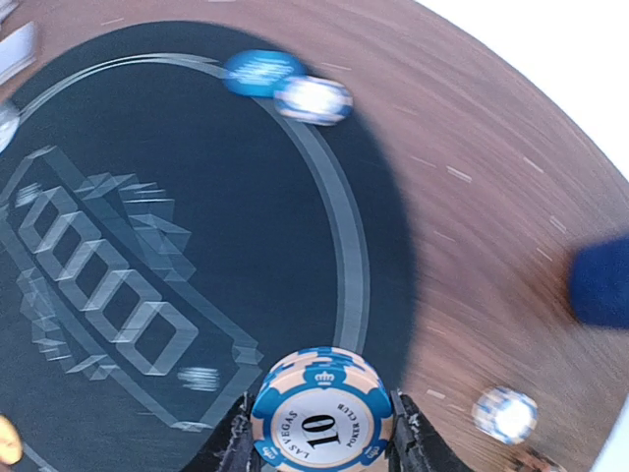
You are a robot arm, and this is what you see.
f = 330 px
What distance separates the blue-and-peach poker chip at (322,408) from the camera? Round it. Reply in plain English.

Relative to the camera, the blue-and-peach poker chip at (322,408) sits at a depth of 0.08 m.

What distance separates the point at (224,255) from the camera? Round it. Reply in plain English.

Relative to the camera, the point at (224,255) sits at a depth of 0.22 m.

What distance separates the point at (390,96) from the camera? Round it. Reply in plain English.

Relative to the camera, the point at (390,96) sits at a depth of 0.26 m.

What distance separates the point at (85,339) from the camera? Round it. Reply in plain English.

Relative to the camera, the point at (85,339) sits at a depth of 0.20 m.

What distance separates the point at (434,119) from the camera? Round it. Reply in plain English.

Relative to the camera, the point at (434,119) sits at a depth of 0.26 m.

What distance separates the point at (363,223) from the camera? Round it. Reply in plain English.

Relative to the camera, the point at (363,223) sits at a depth of 0.23 m.

